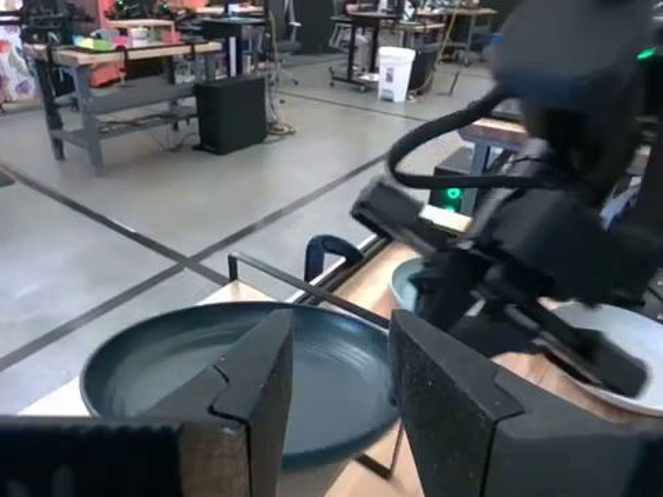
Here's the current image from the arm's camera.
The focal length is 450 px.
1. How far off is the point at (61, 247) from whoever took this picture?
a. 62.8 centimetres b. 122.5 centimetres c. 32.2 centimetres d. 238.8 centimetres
d
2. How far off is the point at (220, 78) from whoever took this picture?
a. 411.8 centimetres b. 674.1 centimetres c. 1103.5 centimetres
a
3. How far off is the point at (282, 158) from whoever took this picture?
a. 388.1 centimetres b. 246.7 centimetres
a
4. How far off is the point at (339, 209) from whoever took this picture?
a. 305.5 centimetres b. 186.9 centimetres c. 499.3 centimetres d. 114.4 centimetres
a
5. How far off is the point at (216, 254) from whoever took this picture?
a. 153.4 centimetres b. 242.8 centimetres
b
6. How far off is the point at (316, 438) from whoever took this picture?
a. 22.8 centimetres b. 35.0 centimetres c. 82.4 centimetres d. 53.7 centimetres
a
